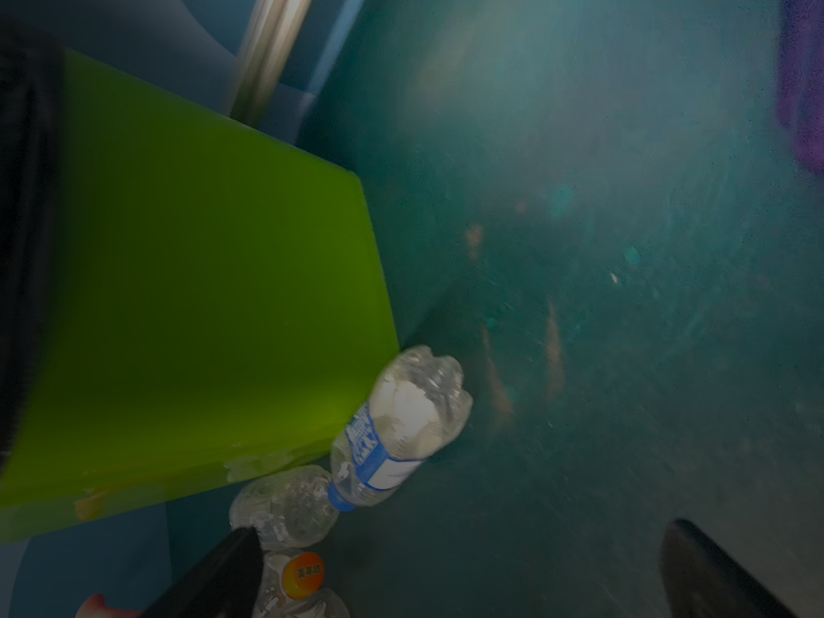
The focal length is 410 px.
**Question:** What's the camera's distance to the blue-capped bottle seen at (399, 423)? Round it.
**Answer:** 10 in

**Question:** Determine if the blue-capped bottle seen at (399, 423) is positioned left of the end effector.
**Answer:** Yes

